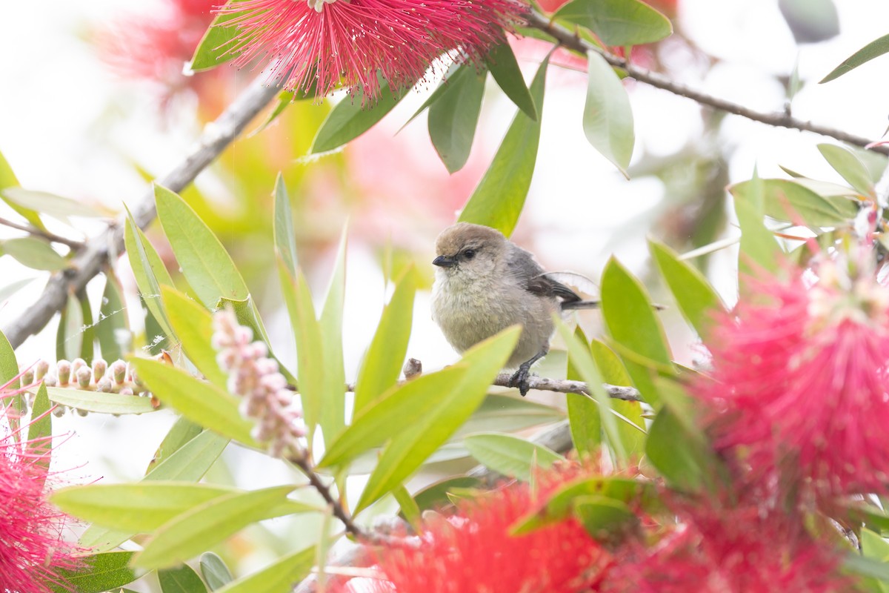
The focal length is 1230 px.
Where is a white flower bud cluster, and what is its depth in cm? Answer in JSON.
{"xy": [257, 384], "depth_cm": 31.5}
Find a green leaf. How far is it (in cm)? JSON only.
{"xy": [334, 349], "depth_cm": 37.1}
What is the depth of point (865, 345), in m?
0.307
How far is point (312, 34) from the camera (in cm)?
44.7
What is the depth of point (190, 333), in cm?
34.6
